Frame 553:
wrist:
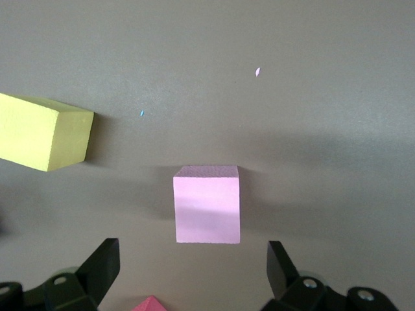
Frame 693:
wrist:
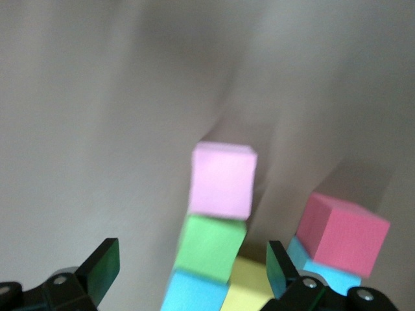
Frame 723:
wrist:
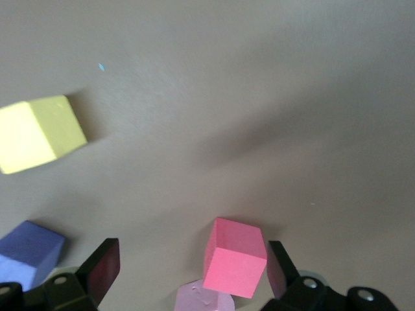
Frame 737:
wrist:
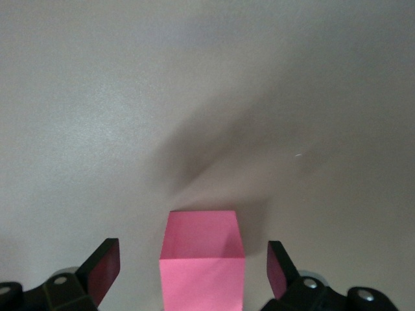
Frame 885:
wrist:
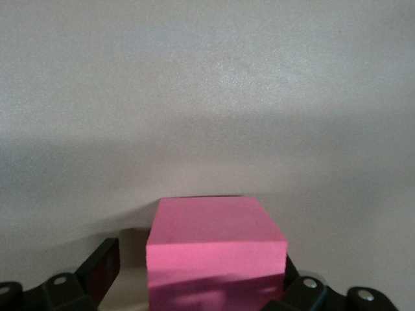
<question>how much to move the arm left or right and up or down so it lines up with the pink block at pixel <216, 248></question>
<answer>right 1.4 centimetres; up 2.7 centimetres</answer>
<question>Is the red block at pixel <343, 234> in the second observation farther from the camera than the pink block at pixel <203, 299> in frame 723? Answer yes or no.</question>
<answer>no</answer>
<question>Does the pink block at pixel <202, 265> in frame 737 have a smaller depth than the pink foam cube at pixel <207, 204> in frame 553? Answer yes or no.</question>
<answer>yes</answer>
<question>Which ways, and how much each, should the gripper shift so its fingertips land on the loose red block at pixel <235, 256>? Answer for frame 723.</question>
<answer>right 3.8 centimetres; down 5.5 centimetres; forward 10.6 centimetres</answer>
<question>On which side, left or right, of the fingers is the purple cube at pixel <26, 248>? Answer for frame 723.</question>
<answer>left</answer>
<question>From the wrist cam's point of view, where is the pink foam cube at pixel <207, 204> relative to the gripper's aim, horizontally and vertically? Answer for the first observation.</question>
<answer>right 0.9 centimetres; up 1.4 centimetres</answer>
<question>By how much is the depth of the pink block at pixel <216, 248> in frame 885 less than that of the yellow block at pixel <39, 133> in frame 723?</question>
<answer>12.6 centimetres</answer>
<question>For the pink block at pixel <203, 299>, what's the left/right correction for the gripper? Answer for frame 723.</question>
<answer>right 0.3 centimetres</answer>
